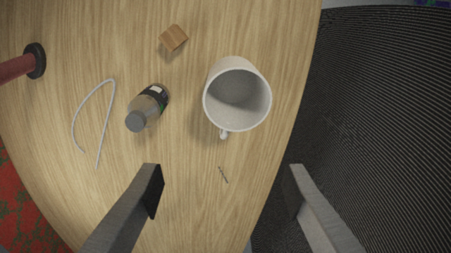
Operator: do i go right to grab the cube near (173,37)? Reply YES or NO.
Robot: NO
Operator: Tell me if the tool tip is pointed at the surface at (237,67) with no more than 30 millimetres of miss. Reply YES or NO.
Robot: NO
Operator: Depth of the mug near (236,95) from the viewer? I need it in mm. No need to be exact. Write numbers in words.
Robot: three hundred fifty-two millimetres
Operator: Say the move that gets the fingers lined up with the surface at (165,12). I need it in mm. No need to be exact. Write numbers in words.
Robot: left by ninety-nine millimetres and up by one hundred twenty-two millimetres
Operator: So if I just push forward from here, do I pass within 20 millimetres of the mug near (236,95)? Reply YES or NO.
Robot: NO
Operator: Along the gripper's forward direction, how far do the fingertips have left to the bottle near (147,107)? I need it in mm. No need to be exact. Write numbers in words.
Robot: one hundred sixty-one millimetres
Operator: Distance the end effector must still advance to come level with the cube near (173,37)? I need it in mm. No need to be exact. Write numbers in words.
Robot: two hundred eighteen millimetres
